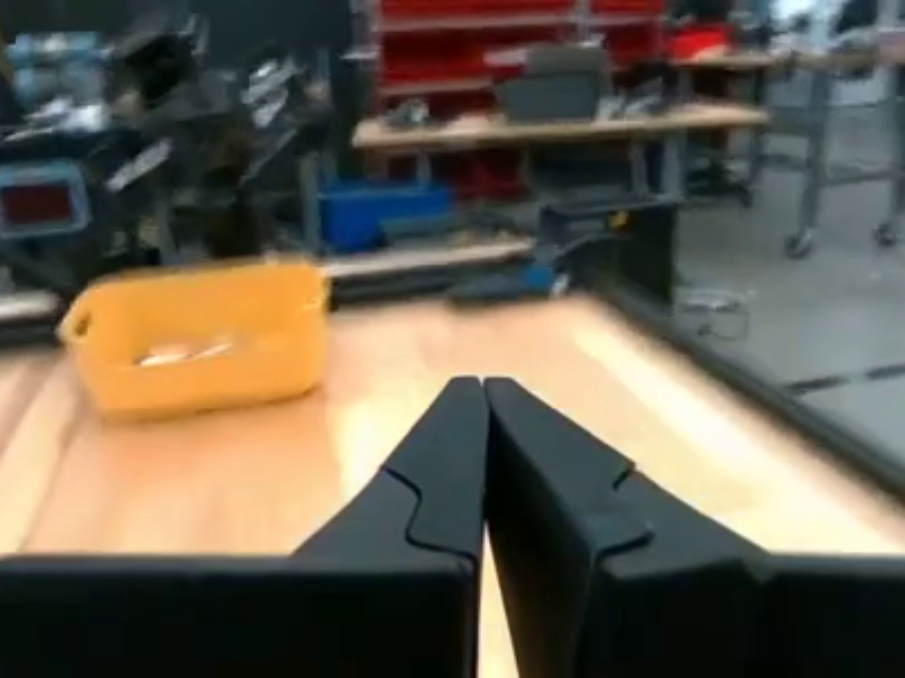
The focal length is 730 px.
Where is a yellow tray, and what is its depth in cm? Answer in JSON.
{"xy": [194, 340], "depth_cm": 67.9}
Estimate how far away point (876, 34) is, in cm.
336.9
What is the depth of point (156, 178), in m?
0.562
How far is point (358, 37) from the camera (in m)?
3.682
